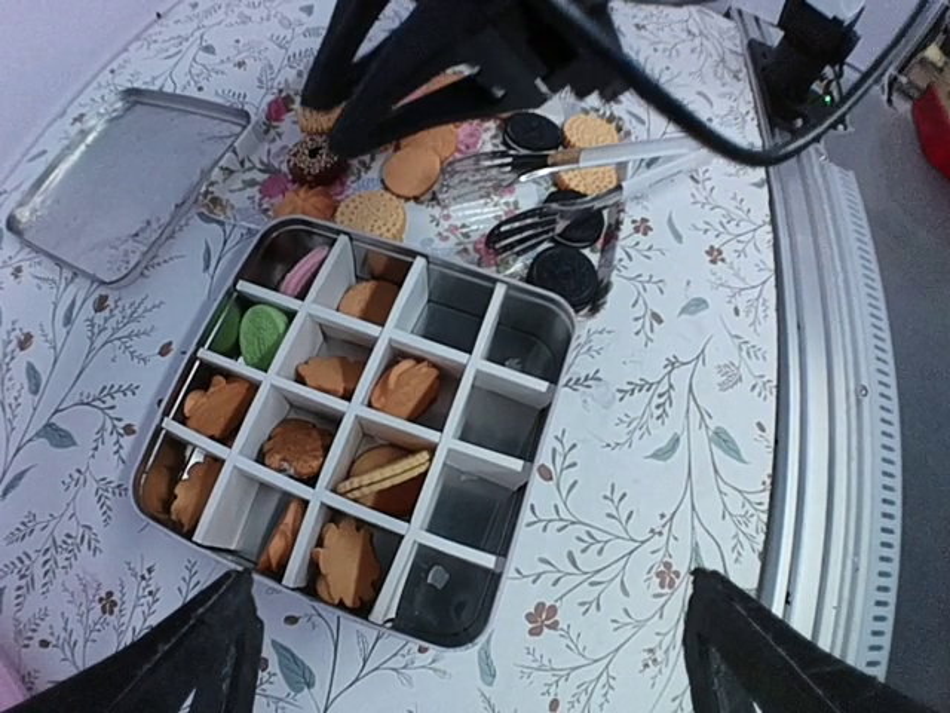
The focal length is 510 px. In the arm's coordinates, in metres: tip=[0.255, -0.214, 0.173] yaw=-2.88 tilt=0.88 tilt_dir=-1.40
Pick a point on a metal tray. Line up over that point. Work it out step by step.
Metal tray: at (123, 181)
Going straight down, the gripper lands at: (440, 582)
Gap right in the picture ≈ -0.271 m
Gap up in the picture ≈ 0.272 m
Picture right, in the arm's axes = (cos(yaw), sin(yaw)) = (cos(-2.88), sin(-2.88)) = (-0.966, -0.259)
Picture up, in the arm's axes = (-sin(yaw), cos(yaw)) = (0.259, -0.966)
Move = gap right × picture right + gap up × picture up = -0.271 × (-0.966, -0.259) + 0.272 × (0.259, -0.966) = (0.332, -0.193) m
New position = tip + move = (0.255, -0.214) + (0.332, -0.193) = (0.587, -0.407) m
Length of the move = √(0.332² + (-0.193)²) = 0.384 m
Lined up already (within 0.02 m)? 0.384 ≥ 0.02, so no
